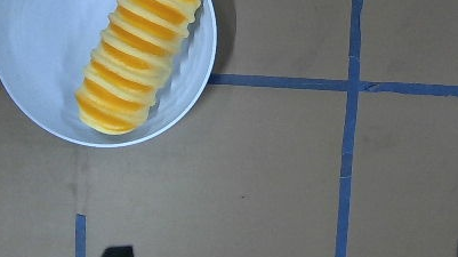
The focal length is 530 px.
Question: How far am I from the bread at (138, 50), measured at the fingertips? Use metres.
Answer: 0.307m away.

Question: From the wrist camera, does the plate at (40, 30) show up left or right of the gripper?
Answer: Easy: left.

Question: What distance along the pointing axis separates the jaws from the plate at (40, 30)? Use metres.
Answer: Looks like 0.329m.

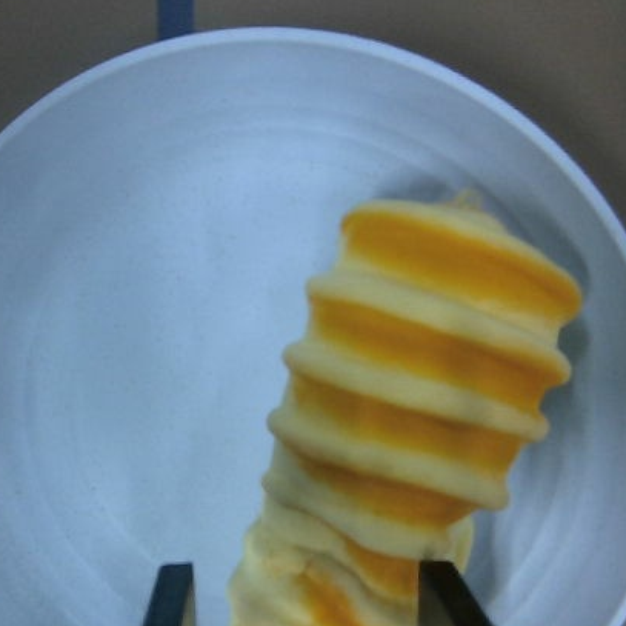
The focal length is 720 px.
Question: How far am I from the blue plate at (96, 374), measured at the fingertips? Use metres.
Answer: 0.090m away.

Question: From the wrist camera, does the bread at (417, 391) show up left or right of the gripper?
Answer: Easy: right.

